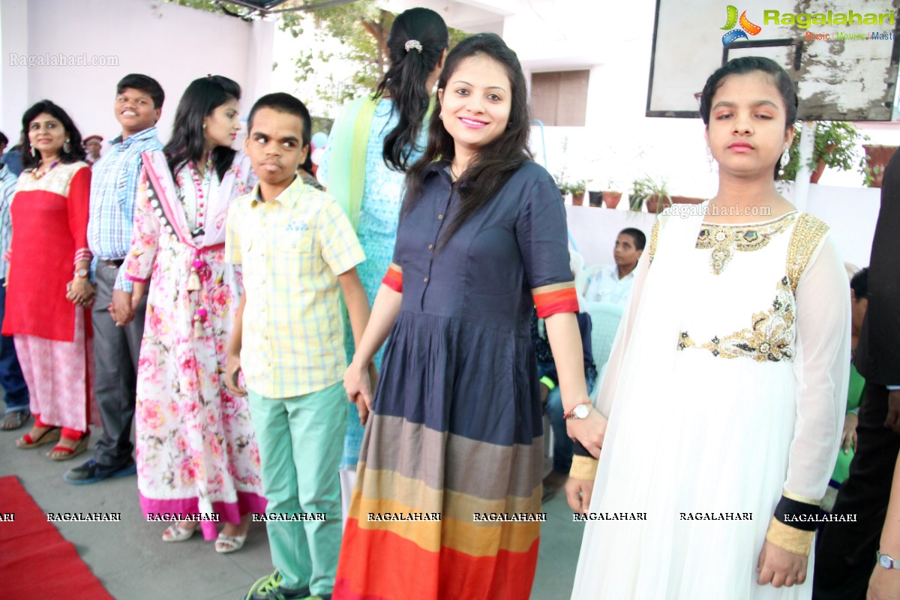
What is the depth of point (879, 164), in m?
5.32
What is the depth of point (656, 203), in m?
5.99
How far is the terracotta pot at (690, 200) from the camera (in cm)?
598.0
